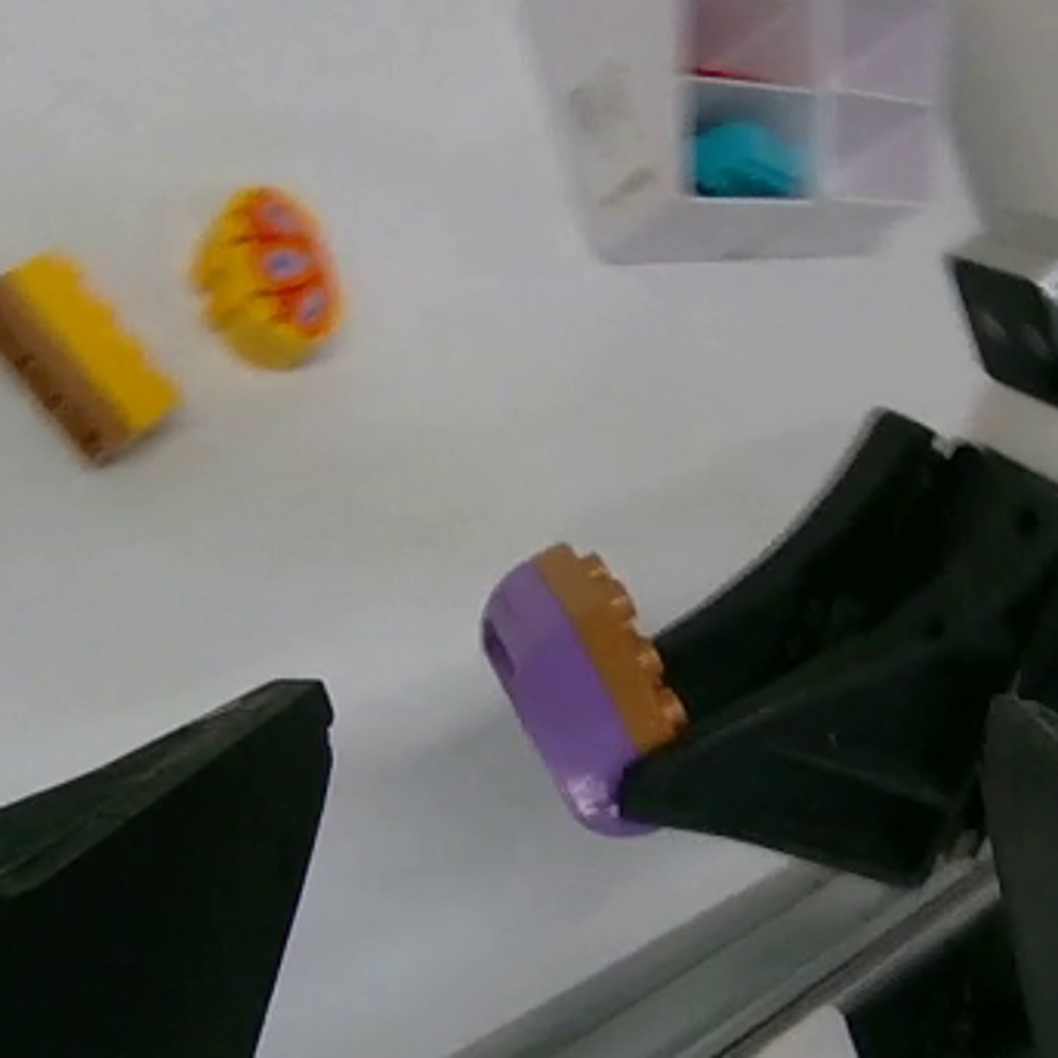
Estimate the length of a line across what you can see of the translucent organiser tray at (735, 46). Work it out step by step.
Actual size ≈ 22.2 cm
Opposite edges: (532, 46), (948, 46)
Size in pixels = 948 - 532 = 416 px
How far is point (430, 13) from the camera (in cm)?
56.3
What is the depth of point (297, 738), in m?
0.14
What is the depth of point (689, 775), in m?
0.27
